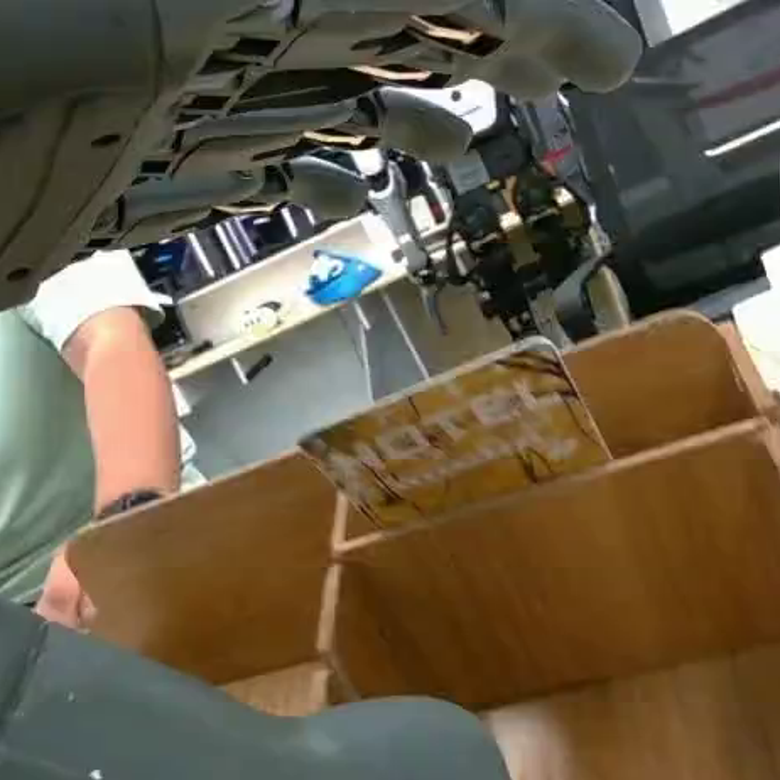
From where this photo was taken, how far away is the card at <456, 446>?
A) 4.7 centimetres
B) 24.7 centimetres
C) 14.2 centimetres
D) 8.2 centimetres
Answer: C
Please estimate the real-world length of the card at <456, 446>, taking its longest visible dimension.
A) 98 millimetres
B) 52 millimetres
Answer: B
